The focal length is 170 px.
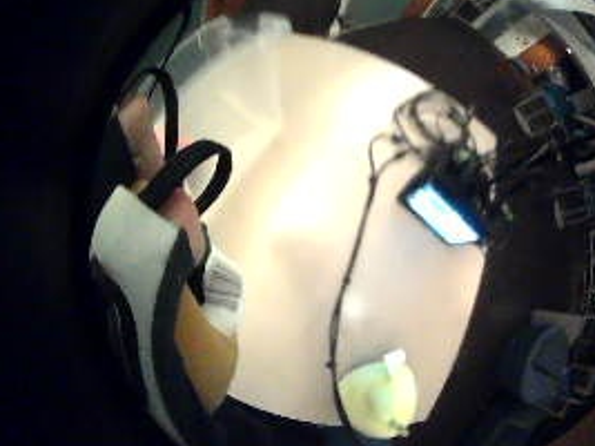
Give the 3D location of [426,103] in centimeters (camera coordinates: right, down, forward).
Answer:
(25.8, -27.4, 24.2)

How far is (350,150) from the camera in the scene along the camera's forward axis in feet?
0.82

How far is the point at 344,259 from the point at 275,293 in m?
0.11

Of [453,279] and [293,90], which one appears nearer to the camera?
[453,279]

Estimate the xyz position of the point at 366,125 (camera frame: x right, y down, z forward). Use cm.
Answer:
(11.0, -17.3, 25.2)

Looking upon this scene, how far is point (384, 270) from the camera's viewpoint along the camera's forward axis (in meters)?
0.22

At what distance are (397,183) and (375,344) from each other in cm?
26.4

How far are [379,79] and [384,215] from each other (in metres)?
0.31

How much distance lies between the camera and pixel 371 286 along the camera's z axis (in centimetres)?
22.1

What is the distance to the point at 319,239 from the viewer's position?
0.787ft

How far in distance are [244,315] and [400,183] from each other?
317mm

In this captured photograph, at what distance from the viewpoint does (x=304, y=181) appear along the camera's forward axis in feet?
0.83

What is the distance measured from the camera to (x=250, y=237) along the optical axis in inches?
9.88

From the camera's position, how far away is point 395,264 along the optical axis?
219 mm

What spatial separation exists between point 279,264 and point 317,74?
14.69 inches

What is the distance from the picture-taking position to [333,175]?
0.817 feet

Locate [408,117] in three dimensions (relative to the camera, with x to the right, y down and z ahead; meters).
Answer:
(0.201, -0.215, 0.244)

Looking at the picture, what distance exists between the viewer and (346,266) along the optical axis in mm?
229

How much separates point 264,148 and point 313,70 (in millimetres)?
219
